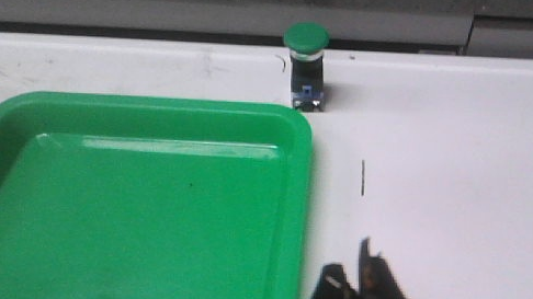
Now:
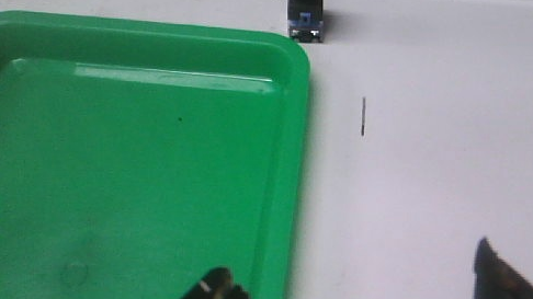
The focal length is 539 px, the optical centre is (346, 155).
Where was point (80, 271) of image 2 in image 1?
out of view
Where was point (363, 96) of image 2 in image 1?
[362, 160]
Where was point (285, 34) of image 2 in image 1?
[289, 105]
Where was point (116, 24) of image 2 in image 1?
[134, 100]
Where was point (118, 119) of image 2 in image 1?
[134, 186]
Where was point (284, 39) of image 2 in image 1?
[288, 110]
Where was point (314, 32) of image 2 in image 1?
[315, 102]
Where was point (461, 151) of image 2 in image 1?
[456, 208]
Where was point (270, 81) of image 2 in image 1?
[275, 148]
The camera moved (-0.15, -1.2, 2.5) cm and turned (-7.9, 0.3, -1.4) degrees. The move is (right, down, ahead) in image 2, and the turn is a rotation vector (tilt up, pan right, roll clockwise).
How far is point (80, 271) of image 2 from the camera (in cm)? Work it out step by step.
Match in image 1: out of view, so can't triangulate
Depth by eye ≈ 33.6 cm
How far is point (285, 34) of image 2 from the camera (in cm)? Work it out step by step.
Match in image 1: (289, 105)
Lens distortion: small
Without the rotation = (289, 105) rotated by (7.9, -0.3, 1.4) degrees = (287, 27)
Disparity in y = 27 − 34 = -7 px, too small to triangulate
Depth by eye ≈ 46.3 cm
